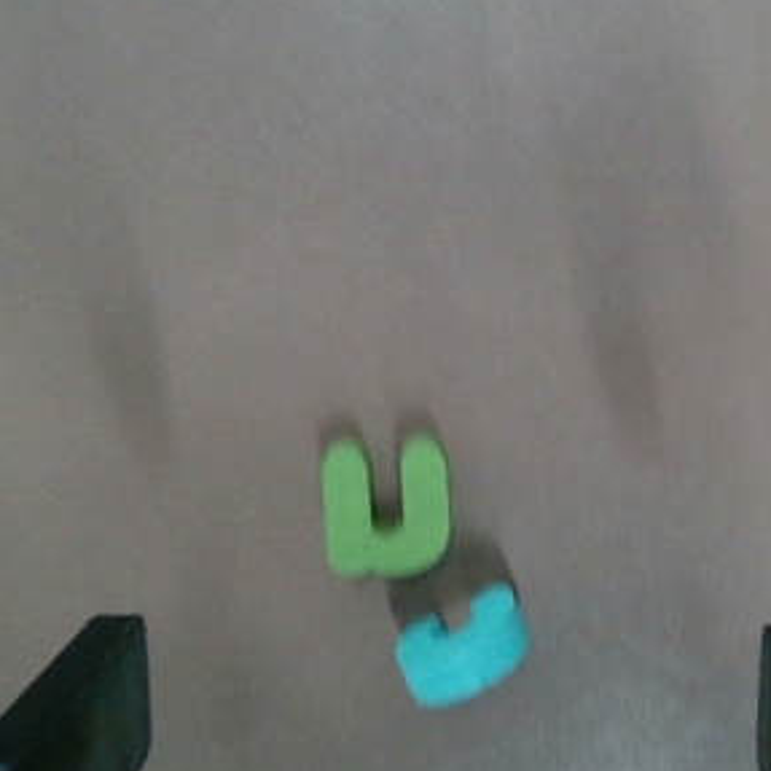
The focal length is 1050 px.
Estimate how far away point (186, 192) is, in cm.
19.4
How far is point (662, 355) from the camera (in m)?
0.201
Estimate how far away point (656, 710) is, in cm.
20.6
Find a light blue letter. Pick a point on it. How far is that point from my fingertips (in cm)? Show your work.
Where the fingertips would meet: pixel (456, 673), depth ~ 16.4 cm
Light blue letter: pixel (463, 648), depth ~ 18.3 cm
Ahead = object depth - fingertip depth = 18.3 - 16.4 = 1.9 cm
Right of the fingertips ~ 0.0 cm
Down from the fingertips ~ 0.3 cm
Total distance = sqrt(ahead**2 + right**2 + down**2) = sqrt(1.9**2 + 0.0**2 + 0.3**2) = 1.9 cm
